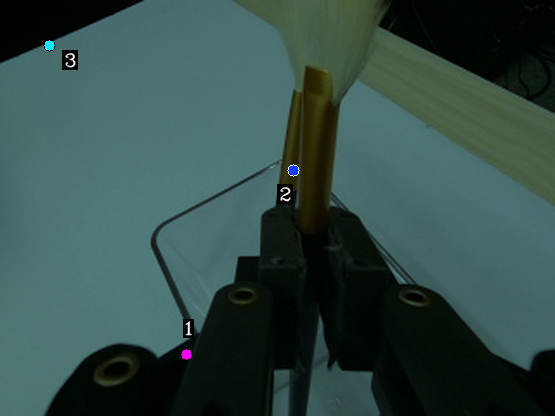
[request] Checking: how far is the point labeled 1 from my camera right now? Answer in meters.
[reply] 0.065m
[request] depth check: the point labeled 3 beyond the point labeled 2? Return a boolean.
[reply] True
